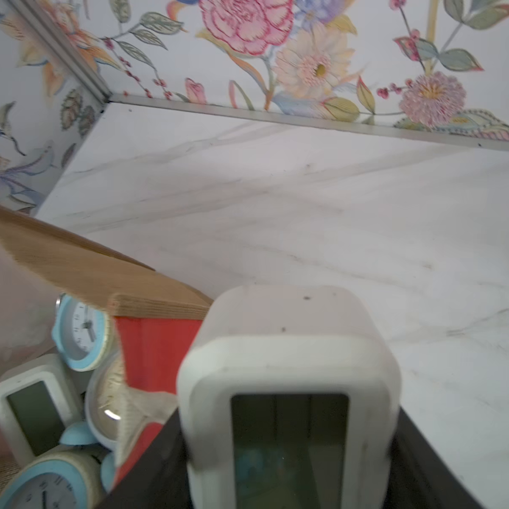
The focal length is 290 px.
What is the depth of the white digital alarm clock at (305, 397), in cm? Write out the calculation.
Physical span: about 5.2 cm
Edges: (178, 397), (398, 397)
Apparent span = 398 - 178 = 220 px
Distance from the camera = focal length * physical span / apparent span = 290 * 5.2 / 220 = 6.9 cm
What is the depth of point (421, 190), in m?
0.415
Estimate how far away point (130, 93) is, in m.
0.664
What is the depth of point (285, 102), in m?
0.530
